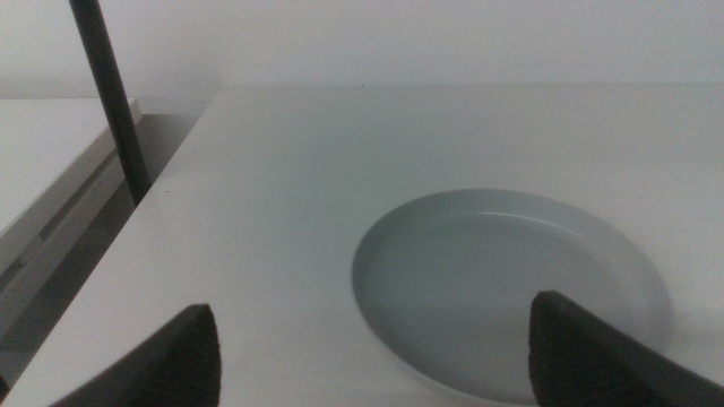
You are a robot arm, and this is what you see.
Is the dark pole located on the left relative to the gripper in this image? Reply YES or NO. YES
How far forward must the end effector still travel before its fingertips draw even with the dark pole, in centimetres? About 32.4 centimeters
